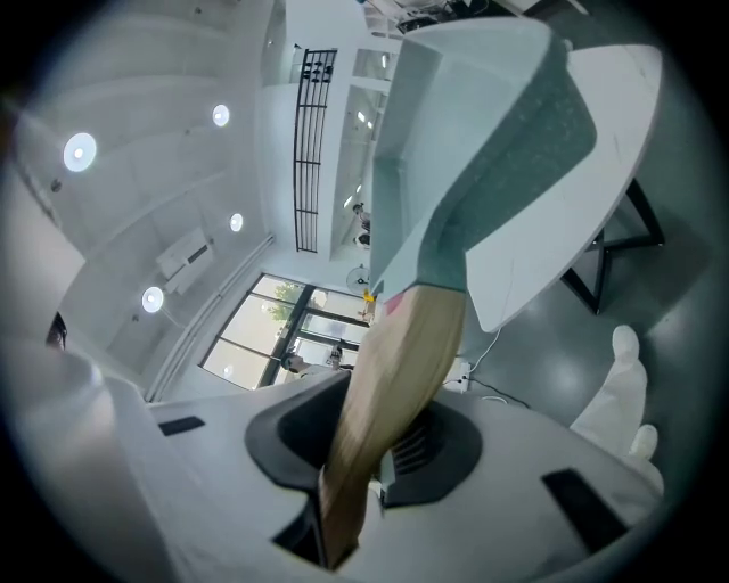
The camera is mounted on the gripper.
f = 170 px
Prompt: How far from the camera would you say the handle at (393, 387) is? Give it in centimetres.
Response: 5.8 centimetres

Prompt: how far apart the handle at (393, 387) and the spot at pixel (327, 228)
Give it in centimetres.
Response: 589.6 centimetres

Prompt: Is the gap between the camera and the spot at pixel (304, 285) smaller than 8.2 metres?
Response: Yep

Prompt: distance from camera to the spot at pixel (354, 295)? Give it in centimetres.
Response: 557.8 centimetres

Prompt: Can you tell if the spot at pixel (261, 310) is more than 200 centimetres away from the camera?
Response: Yep

